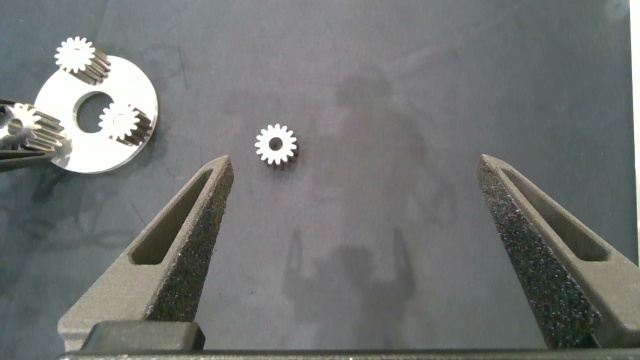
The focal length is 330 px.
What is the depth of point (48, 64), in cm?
38.1
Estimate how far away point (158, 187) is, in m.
0.35
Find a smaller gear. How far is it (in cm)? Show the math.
Location: (278, 150)
Opposite edges: (261, 157), (293, 135)
Span in the image = sqrt((293 - 261)^2 + (157 - 135)^2) = 39 px
Actual span: about 3.9 cm
Distance = focal length * actual span / span in the image = 330 * 3.9 / 39 = 33.0 cm
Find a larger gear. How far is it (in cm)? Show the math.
Location: (30, 129)
Opposite edges: (31, 149), (33, 107)
Span in the image = sqrt((33 - 31)^2 + (149 - 107)^2) = 42 px
Actual span: about 4.3 cm
Distance = focal length * actual span / span in the image = 330 * 4.3 / 42 = 33.8 cm
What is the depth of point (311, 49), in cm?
37.1
